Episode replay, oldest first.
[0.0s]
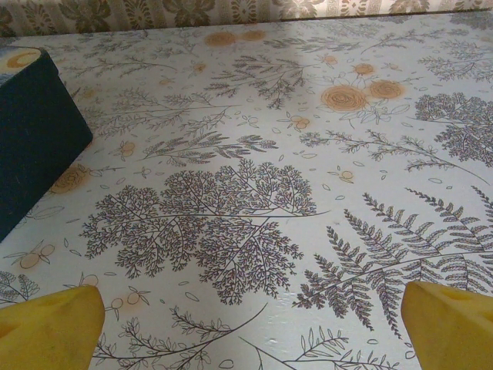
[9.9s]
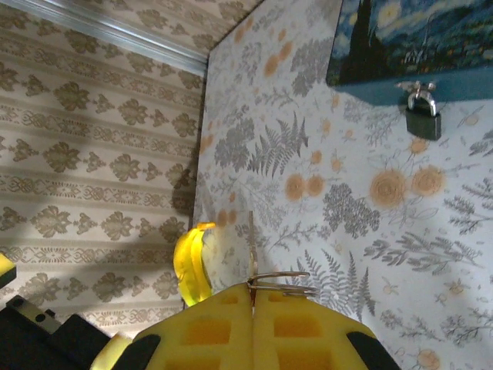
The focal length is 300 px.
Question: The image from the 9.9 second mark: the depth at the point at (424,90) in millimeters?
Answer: The point at (424,90) appears at a camera distance of 256 mm.

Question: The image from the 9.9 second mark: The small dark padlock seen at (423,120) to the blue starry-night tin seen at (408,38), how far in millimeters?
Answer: As the crow flies, the small dark padlock seen at (423,120) to the blue starry-night tin seen at (408,38) is 73 mm.

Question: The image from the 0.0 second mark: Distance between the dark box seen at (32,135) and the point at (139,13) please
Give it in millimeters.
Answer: From the dark box seen at (32,135) to the point at (139,13) it is 279 mm.

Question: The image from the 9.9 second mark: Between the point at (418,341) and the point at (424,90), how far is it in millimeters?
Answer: Measured point to point, the point at (424,90) and the point at (418,341) are 226 mm apart.

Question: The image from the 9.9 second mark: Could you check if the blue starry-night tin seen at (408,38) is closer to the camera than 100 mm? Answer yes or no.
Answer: no

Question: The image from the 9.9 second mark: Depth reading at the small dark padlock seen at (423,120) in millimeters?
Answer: The small dark padlock seen at (423,120) lies at roughly 273 mm from the camera.

